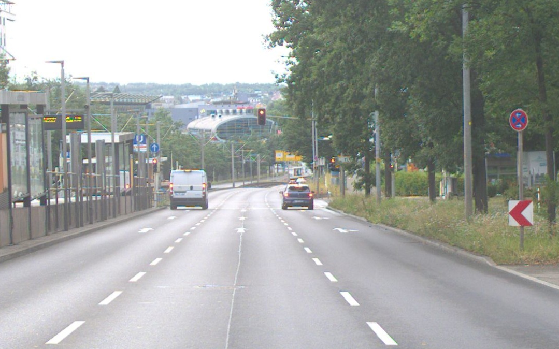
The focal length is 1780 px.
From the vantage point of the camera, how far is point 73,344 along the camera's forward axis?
56.9 ft

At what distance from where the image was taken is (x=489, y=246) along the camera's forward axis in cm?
3804

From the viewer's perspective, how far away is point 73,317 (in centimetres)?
2087

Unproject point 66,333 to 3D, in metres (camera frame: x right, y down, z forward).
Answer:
(-2.24, 1.66, 18.53)

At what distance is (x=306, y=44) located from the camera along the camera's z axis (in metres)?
78.6

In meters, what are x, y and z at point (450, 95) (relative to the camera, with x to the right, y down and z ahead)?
(4.55, -2.08, 47.30)

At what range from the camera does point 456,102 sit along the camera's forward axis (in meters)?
47.7

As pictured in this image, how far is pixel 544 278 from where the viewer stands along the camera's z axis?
29236mm

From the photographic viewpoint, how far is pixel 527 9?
37.8 metres

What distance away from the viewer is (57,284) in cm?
2750

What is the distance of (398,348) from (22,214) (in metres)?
24.6

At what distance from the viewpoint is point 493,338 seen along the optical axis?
60.1 ft

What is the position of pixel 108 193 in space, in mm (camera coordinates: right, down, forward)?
(-5961, 665, 61869)
